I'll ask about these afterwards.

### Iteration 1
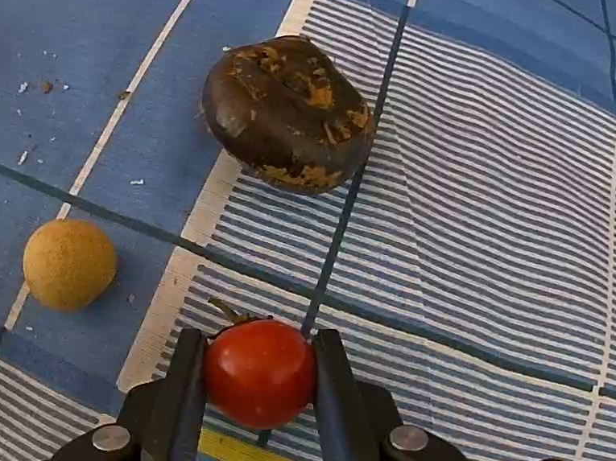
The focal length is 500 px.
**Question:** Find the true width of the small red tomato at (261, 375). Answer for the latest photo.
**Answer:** 25 millimetres


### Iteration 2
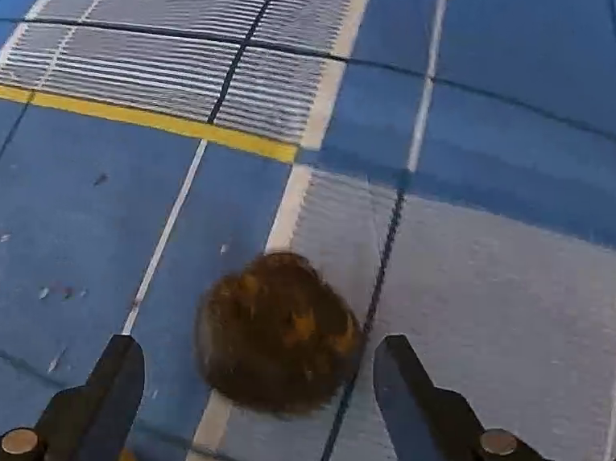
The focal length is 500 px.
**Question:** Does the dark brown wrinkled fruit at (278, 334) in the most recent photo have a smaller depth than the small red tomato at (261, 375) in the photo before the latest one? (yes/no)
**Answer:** no

